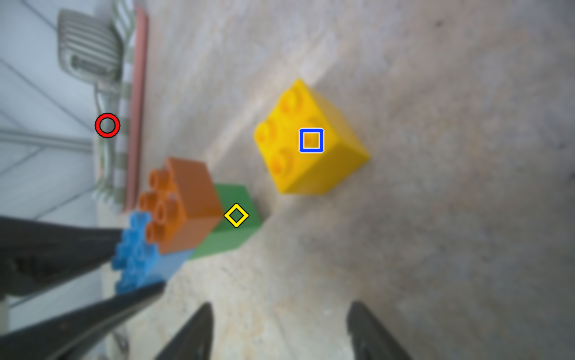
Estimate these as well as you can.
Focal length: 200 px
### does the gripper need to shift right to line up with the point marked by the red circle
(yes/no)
no

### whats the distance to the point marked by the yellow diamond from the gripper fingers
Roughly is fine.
55 mm.

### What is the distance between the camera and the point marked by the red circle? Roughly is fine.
About 346 mm from the camera.

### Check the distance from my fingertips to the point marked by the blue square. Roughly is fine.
It measures 72 mm.

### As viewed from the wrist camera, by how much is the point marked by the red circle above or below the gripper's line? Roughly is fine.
Estimate: 29 mm up.

